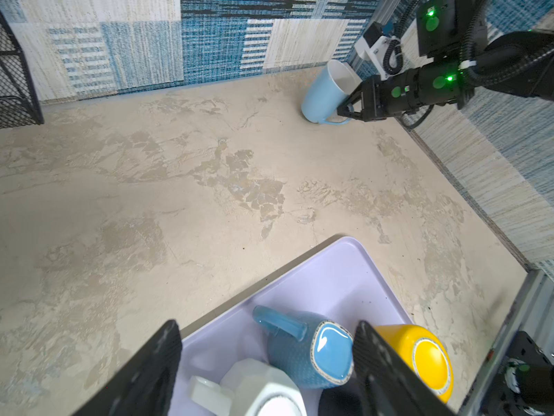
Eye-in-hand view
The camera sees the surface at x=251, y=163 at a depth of 438 millimetres.
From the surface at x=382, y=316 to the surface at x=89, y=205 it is 472 millimetres.
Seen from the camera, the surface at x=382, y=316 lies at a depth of 389 millimetres.
